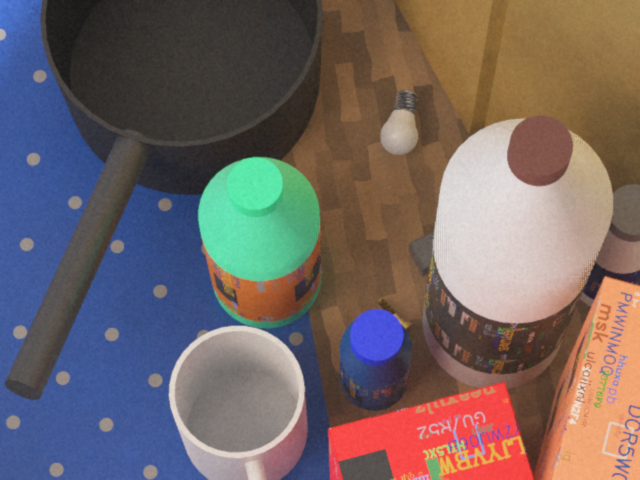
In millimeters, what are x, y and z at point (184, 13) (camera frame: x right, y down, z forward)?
(-88, -148, 1282)

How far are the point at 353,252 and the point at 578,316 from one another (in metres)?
0.146

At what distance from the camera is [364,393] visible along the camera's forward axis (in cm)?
116.4

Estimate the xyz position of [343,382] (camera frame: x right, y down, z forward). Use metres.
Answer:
(0.014, 0.086, 1.183)

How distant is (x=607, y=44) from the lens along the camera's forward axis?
3.343ft

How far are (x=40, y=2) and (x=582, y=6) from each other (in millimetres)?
431

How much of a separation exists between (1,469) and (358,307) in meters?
0.240

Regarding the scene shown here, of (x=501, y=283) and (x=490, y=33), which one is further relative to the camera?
(x=490, y=33)

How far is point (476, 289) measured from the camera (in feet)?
3.359

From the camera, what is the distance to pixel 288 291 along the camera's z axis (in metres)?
1.156

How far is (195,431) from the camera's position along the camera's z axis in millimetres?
1199

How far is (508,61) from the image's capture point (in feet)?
3.702

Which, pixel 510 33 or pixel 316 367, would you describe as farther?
pixel 316 367

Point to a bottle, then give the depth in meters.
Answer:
(513,249), 0.972 meters

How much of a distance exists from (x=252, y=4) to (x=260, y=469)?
33.3cm

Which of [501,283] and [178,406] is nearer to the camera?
[501,283]

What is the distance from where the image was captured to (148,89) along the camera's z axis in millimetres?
1266

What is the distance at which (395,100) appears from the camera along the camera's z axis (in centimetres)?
125.4
